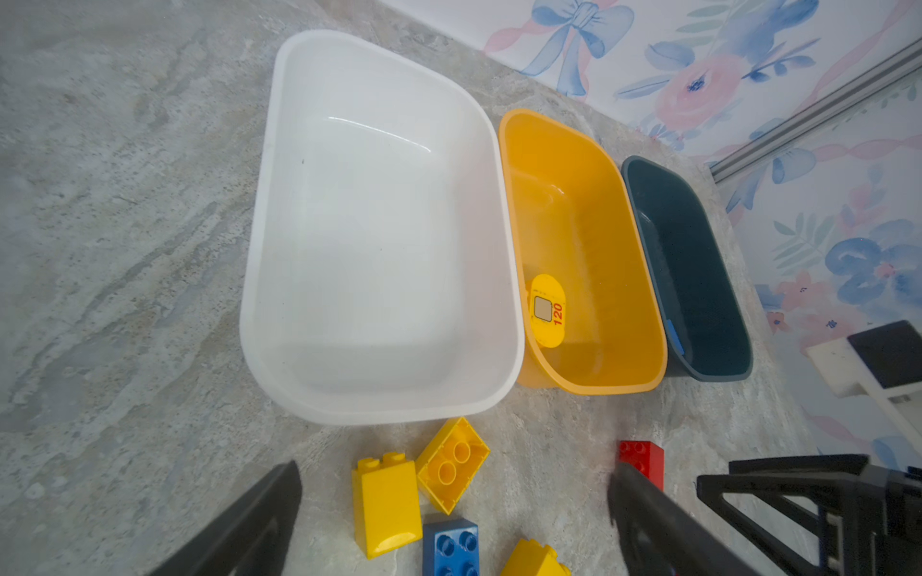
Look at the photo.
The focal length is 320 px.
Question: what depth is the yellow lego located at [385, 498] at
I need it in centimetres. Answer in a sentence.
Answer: Measured from the camera, the yellow lego located at [385, 498] is 18.2 cm away.

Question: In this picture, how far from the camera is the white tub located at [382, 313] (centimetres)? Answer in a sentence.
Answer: The estimated depth of the white tub located at [382, 313] from the camera is 24.4 cm.

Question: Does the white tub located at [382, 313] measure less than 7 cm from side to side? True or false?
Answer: False

